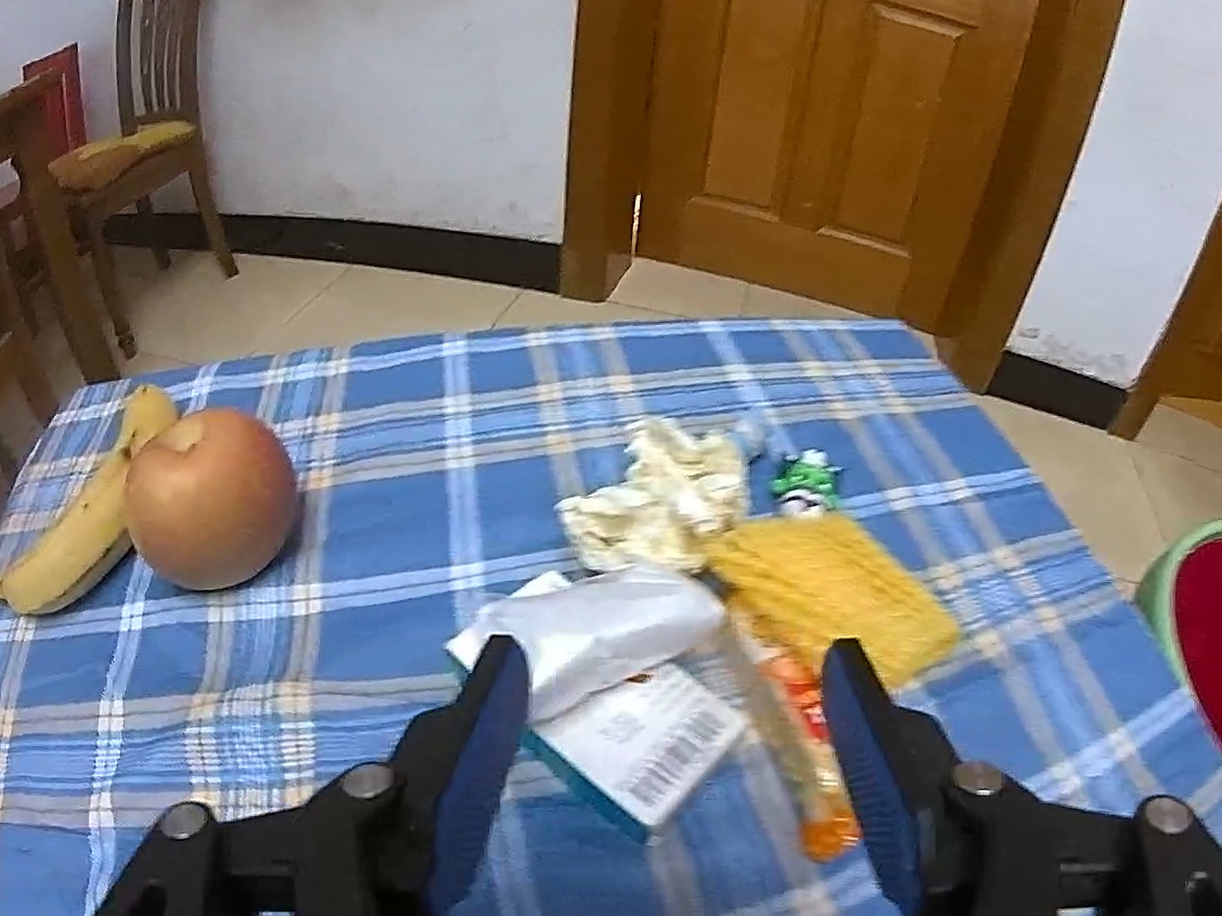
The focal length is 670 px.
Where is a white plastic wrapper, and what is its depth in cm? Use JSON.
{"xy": [584, 635], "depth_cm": 17.8}
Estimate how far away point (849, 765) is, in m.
0.095
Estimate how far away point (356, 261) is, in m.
1.503
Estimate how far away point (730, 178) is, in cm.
143.1
